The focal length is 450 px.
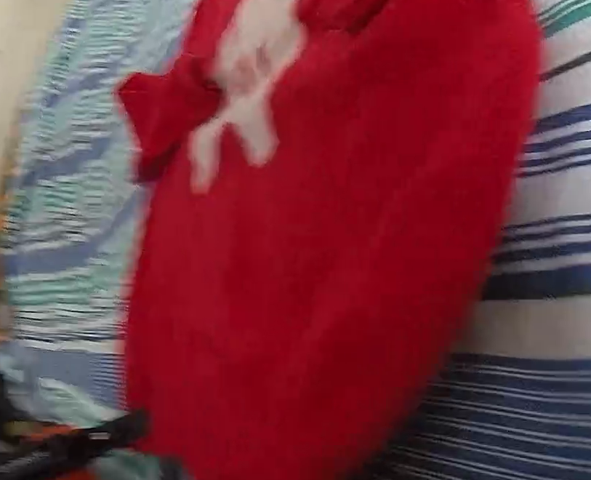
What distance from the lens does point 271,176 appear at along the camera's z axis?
0.18 meters

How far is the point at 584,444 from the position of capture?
0.07m

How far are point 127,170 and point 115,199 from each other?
0.05 meters

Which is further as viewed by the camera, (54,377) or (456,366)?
(54,377)

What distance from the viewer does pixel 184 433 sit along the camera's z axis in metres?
0.18

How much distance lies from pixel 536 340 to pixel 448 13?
0.10m

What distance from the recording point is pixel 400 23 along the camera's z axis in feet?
0.44

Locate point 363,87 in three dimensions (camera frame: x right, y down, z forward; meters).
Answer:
(0.024, -0.052, 0.144)

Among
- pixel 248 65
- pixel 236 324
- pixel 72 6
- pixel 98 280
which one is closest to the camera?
pixel 236 324

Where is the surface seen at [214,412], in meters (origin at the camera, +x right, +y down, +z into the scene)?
(-0.032, 0.067, 0.164)

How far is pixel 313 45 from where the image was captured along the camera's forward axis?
0.629 feet

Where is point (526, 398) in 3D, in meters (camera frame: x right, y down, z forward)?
(0.049, 0.029, 0.080)

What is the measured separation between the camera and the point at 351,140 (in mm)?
141

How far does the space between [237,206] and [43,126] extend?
0.92m

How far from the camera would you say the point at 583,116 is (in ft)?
0.28

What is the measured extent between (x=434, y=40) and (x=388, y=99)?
25mm

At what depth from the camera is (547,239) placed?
8.8 cm

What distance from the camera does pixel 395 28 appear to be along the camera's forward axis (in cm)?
13.6

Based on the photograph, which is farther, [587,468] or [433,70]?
[433,70]

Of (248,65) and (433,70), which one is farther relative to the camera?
(248,65)

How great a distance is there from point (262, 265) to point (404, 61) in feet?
0.30

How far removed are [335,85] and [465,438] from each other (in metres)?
0.12

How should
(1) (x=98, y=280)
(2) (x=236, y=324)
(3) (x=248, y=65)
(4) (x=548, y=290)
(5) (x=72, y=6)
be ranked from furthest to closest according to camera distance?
(5) (x=72, y=6) → (1) (x=98, y=280) → (3) (x=248, y=65) → (2) (x=236, y=324) → (4) (x=548, y=290)
